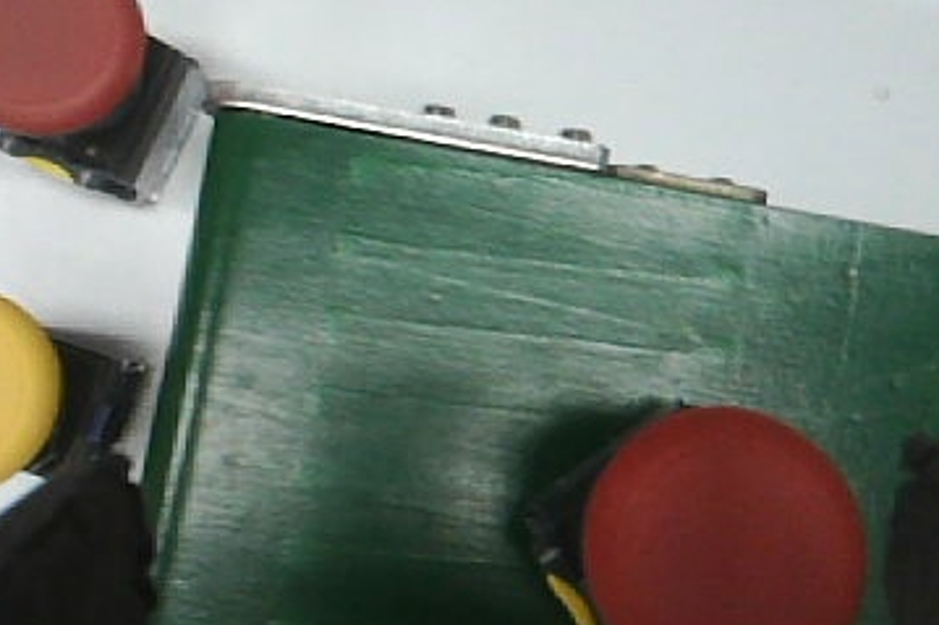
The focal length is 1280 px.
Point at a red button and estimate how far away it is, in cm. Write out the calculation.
Pixel: (725, 540)
Edge pixels: (584, 553), (864, 553)
Size in pixels = 864 − 584 = 280 px
True size ≈ 3.8 cm
Depth = focal length × true size / size in pixels = 1280 × 3.8 / 280 = 17.4 cm
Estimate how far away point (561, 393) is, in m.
0.249
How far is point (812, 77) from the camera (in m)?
0.330
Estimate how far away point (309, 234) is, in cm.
24.8
